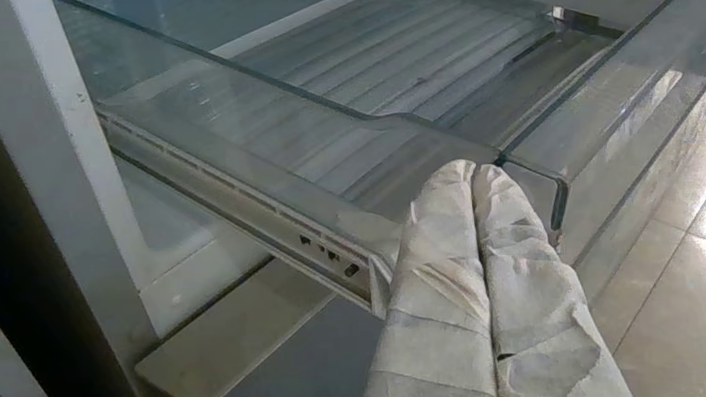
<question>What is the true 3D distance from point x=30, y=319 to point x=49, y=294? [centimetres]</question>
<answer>about 3.4cm</answer>
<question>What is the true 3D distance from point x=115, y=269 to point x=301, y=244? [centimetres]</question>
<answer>about 10.1cm</answer>
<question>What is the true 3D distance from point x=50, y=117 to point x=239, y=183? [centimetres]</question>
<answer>about 8.5cm</answer>
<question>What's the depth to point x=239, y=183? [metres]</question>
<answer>about 0.316m</answer>
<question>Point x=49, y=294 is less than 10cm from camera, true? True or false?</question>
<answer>false</answer>
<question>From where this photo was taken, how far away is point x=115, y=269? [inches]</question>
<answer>about 13.1in</answer>
